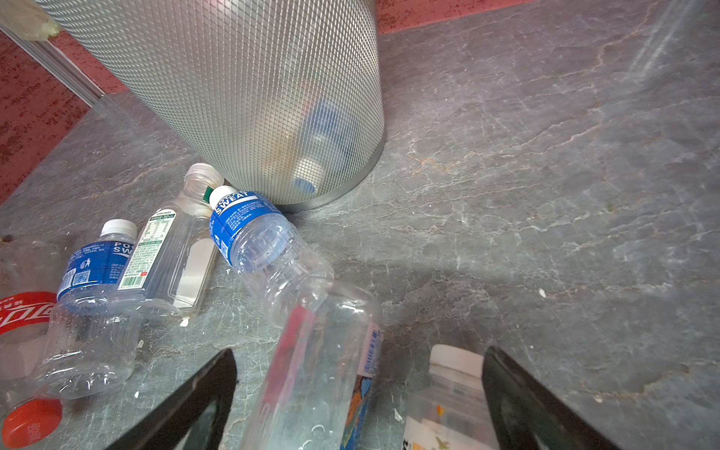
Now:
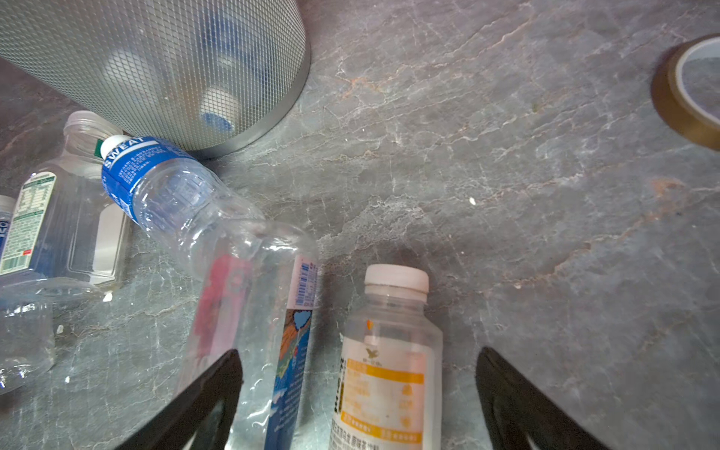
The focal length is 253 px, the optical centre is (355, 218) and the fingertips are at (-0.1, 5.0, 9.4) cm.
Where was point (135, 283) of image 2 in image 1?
[209, 314]
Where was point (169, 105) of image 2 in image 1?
[268, 167]
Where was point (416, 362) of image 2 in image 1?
out of view
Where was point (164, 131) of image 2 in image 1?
[259, 186]
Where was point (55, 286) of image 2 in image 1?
[151, 305]
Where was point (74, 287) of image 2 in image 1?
[163, 309]
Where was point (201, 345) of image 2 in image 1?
[267, 391]
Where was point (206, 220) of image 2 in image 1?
[291, 274]
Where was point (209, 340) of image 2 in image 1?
[276, 388]
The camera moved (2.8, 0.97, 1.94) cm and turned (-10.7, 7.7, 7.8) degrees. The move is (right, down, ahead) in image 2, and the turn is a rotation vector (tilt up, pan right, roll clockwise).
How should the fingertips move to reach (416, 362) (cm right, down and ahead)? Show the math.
Same point in image 1: out of view, so can't triangulate
Depth by eye ≈ 12.5 cm
Right of the camera ≈ 3.0 cm
Down from the camera ≈ 6.7 cm
From the fingertips = (right, down, depth) - fingertips = (3.0, 6.7, 12.5) - (-0.1, 5.0, 9.4) = (3.1, 1.7, 3.1) cm
Between the fingers? no
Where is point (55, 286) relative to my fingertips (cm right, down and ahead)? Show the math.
Same point in image 1: (151, 305)
Lens distortion: small
Without the rotation = (151, 305) rotated by (10.7, -7.7, -7.8) degrees = (115, 293)
Disparity in x = 115 - 55 = 60 px
Pixels from centre = 115 - 355 = -240 px
Depth = (focal length * move right - pixels from centre * move ahead) / disparity = (253 * 2.8 - (-240) * 1.94) / 60 = (708.4 - (-465.6)) / 60 = 1174 / 60 = 19.6 cm
Right of the camera ≈ -23.3 cm
Down from the camera ≈ 4.9 cm
From the fingertips = (right, down, depth) - fingertips = (-23.3, 4.9, 19.6) - (-0.1, 5.0, 9.4) = (-23.2, -0.1, 10.2) cm
Between the fingers? no
